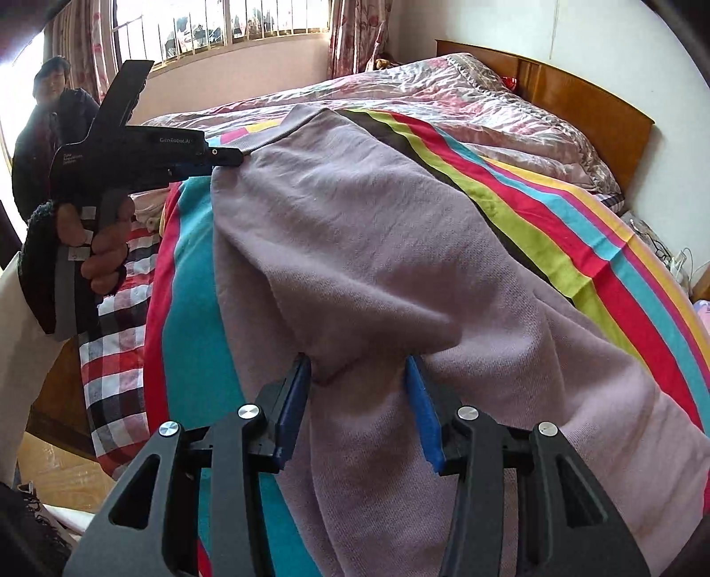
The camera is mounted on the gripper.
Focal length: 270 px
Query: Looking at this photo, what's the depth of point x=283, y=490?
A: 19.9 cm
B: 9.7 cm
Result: B
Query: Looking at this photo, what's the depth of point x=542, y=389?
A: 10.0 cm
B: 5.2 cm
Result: A
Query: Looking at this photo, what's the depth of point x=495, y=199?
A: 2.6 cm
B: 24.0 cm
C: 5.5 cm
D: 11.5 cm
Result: B
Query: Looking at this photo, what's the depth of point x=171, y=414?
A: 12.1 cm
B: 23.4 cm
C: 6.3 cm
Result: A
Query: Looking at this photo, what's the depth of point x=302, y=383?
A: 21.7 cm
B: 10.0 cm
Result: B
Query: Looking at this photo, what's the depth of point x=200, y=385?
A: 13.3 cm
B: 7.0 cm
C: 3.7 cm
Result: A
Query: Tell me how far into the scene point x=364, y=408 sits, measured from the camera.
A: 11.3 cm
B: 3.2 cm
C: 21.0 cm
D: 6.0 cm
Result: A
